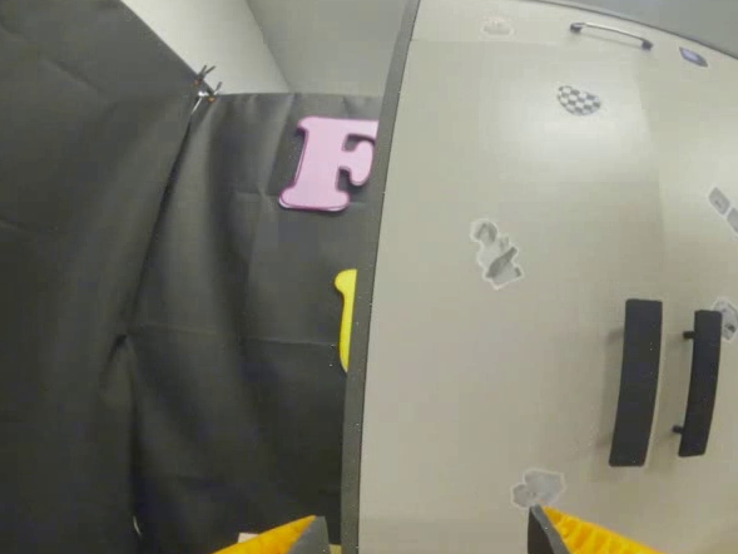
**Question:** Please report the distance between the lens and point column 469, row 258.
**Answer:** It's 13.4 inches away.

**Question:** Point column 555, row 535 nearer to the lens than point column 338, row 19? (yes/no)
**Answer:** Yes.

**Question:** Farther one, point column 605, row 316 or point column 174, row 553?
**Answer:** My answer is point column 174, row 553.

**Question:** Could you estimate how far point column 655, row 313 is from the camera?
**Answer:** It's about 9.8 inches away.

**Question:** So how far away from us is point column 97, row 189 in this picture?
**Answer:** Around 30.0 inches.

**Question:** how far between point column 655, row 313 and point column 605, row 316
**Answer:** About 2.0 inches.

